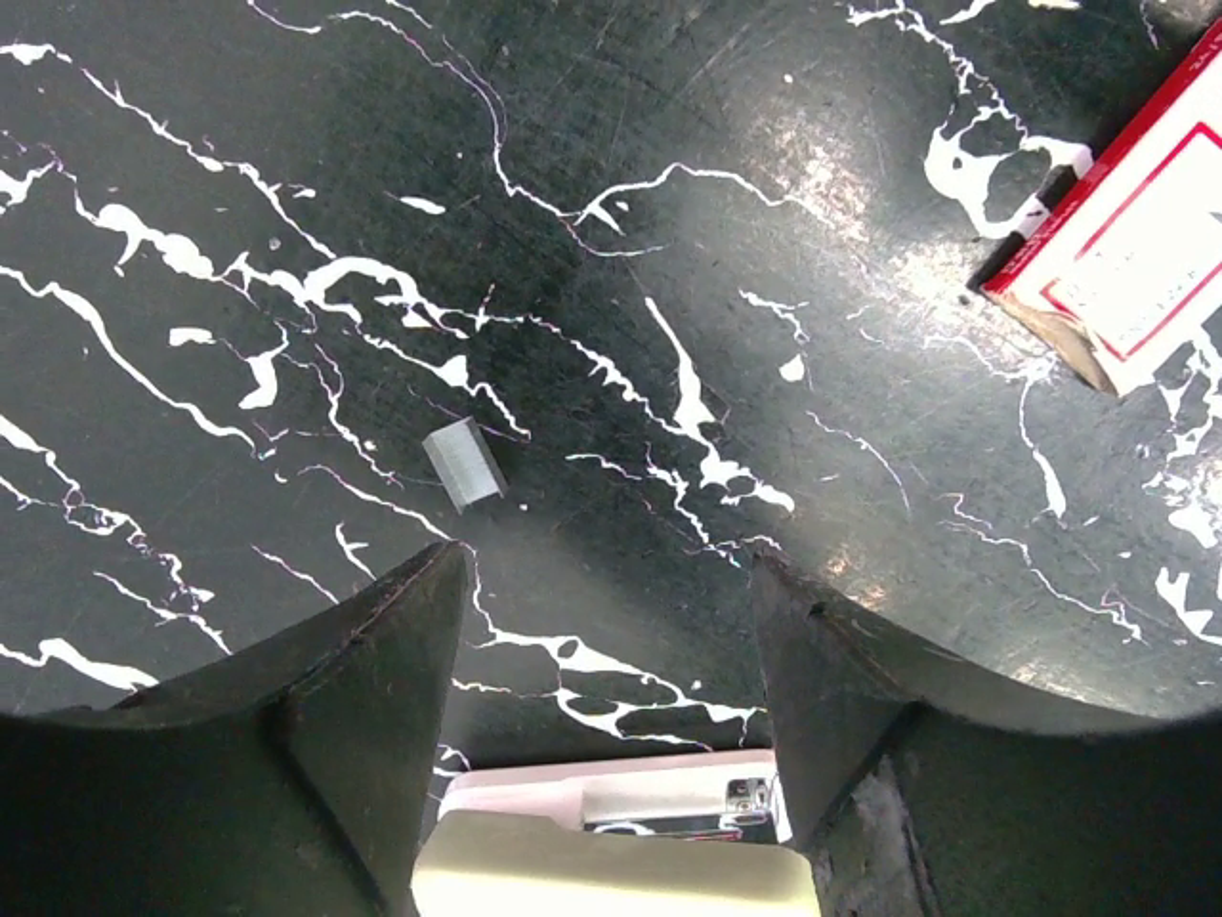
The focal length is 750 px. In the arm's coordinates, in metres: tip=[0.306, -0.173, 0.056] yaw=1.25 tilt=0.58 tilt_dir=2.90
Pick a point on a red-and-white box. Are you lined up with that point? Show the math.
Red-and-white box: pixel (1114, 281)
Going straight down, the gripper lands at: (616, 490)
Error right in the image ≈ 0.108 m
Error up in the image ≈ 0.055 m
Image right, in the arm's axes = (cos(yaw), sin(yaw)) = (cos(1.25), sin(1.25)) = (0.315, 0.949)
Image up, in the arm's axes = (-sin(yaw), cos(yaw)) = (-0.949, 0.315)
Move = error right × image right + error up × image up = 0.108 × (0.315, 0.949) + 0.055 × (-0.949, 0.315) = (-0.018, 0.120) m
New position = tip + move = (0.306, -0.173) + (-0.018, 0.120) = (0.288, -0.053) m
Length of the move = √((-0.018)² + 0.120²) = 0.121 m
Lined up (within 0.02 m)? 0.121 ≥ 0.02, so no
